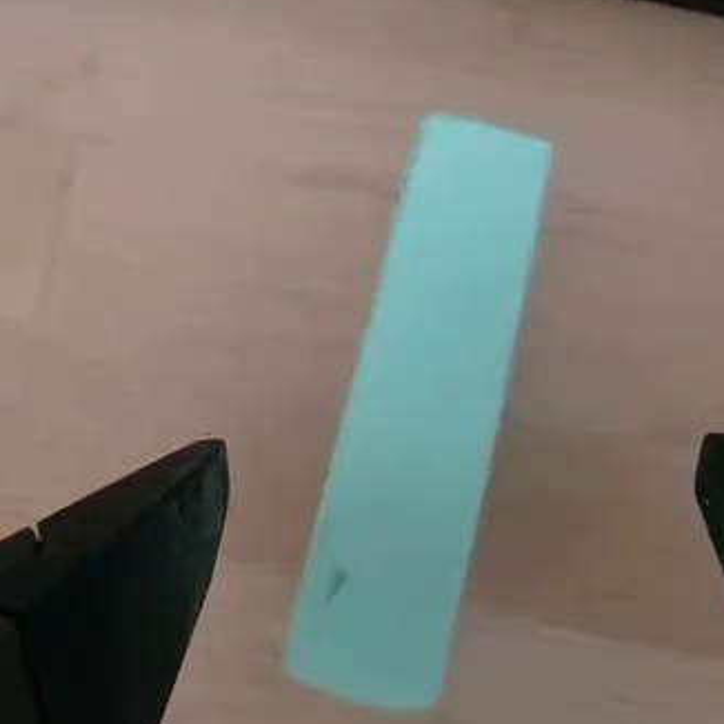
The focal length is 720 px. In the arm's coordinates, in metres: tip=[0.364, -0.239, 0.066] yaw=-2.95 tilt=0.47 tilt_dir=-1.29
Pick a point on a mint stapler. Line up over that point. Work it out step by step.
Mint stapler: at (423, 403)
Going straight down, the gripper lands at: (456, 459)
Offset right in the picture ≈ -0.006 m
Offset up in the picture ≈ 0.009 m
Picture right, in the arm's axes = (cos(yaw), sin(yaw)) = (cos(-2.95), sin(-2.95)) = (-0.982, -0.190)
Picture up, in the arm's axes = (-sin(yaw), cos(yaw)) = (0.190, -0.982)
Move = offset right * picture right + offset up * picture up = -0.006 * (-0.982, -0.190) + 0.009 * (0.190, -0.982) = (0.008, -0.008) m
New position = tip + move = (0.364, -0.239) + (0.008, -0.008) = (0.372, -0.247) m
Length of the move = sqrt(0.008^2 + (-0.008)^2) = 0.011 m
Lined up already (within 0.02 m)? 0.011 < 0.02, so yes
